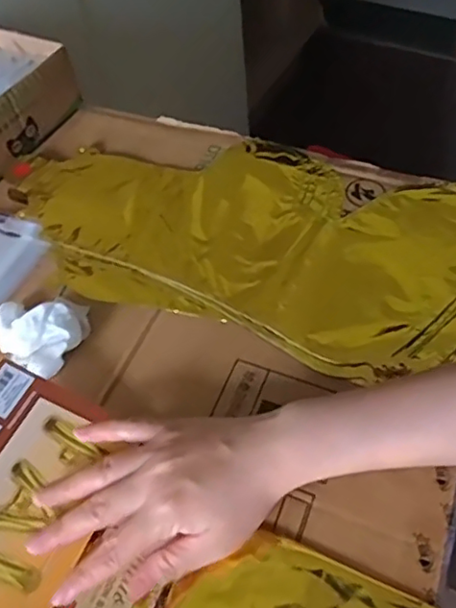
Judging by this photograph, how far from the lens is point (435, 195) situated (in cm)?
55.4

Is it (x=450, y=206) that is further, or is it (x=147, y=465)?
(x=450, y=206)

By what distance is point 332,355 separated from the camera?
0.46m

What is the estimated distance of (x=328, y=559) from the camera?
15.24 inches

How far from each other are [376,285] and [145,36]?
1.13m

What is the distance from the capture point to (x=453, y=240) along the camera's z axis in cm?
51.8

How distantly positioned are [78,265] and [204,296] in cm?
11.6

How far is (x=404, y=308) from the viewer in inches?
19.38

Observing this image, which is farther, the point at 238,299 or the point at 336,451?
the point at 238,299

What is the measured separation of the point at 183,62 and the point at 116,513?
1.27m

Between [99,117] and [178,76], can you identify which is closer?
[99,117]

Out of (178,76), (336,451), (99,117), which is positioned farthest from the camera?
(178,76)

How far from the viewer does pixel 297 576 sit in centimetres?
38.0

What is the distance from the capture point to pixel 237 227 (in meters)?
0.54

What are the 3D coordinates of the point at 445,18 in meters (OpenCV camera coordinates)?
(0.933, -1.223, 2.475)

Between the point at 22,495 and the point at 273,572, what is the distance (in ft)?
0.52

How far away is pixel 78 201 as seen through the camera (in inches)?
22.79

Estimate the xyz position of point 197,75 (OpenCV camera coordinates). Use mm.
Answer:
(-74, -549, 1447)

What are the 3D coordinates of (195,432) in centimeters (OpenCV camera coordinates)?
(-1.9, 7.8, 39.4)

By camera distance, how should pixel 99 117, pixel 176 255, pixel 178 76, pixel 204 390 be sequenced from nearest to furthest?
pixel 204 390 < pixel 176 255 < pixel 99 117 < pixel 178 76

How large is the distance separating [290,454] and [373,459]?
0.05 meters

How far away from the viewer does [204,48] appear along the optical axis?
4.547 ft

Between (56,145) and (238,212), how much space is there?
226mm
